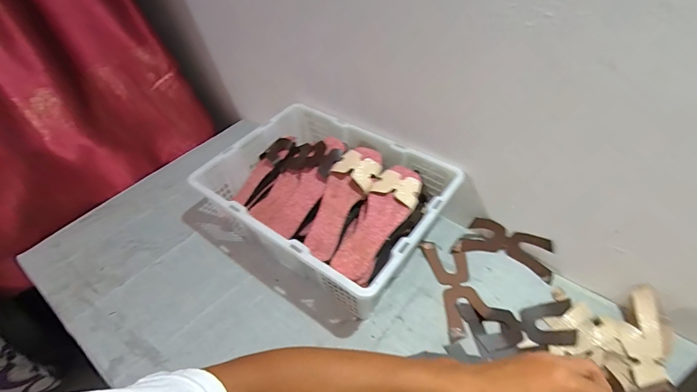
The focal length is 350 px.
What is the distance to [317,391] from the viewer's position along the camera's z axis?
333mm

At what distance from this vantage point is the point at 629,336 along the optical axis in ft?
2.01

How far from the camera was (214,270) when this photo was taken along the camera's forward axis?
78.3cm

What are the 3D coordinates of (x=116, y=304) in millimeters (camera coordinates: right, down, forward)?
(-471, 220, 716)

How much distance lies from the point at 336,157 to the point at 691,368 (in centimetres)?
71.8

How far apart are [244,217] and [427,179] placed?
39.3cm

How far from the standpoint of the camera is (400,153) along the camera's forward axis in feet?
2.55

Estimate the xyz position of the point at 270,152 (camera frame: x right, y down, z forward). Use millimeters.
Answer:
(-188, -105, 855)

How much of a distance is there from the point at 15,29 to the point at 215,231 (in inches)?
24.24

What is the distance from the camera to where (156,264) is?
2.582 ft

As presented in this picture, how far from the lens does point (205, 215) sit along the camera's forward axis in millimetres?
880

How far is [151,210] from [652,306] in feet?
3.54

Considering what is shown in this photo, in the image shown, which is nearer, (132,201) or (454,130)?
(454,130)

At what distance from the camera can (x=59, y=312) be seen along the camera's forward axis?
2.371 feet

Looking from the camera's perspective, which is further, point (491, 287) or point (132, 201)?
point (132, 201)

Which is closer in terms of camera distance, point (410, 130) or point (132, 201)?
point (410, 130)

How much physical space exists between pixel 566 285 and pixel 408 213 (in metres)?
0.37

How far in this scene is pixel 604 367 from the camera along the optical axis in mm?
591

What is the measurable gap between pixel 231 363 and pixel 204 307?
407 millimetres

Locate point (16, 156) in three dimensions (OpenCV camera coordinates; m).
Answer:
(-0.768, -0.091, 0.814)

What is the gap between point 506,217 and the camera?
0.83 m
